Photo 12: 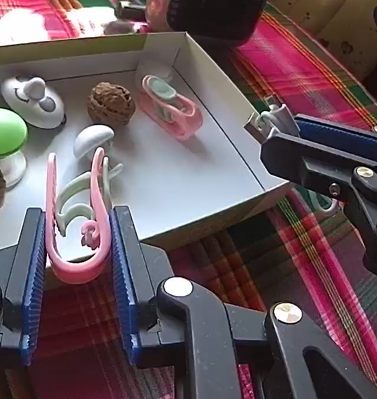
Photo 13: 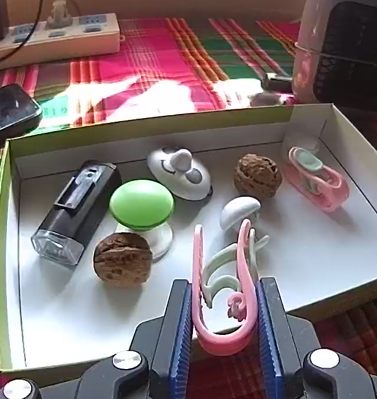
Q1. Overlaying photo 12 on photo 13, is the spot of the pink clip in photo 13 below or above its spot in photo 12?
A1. below

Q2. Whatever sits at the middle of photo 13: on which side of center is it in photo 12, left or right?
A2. left

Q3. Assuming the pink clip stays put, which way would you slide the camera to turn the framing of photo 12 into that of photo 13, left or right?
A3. left

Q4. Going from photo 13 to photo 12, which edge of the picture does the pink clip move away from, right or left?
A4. right

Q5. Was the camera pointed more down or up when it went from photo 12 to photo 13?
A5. up

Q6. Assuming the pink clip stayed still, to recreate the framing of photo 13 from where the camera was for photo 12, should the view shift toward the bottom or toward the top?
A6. toward the top

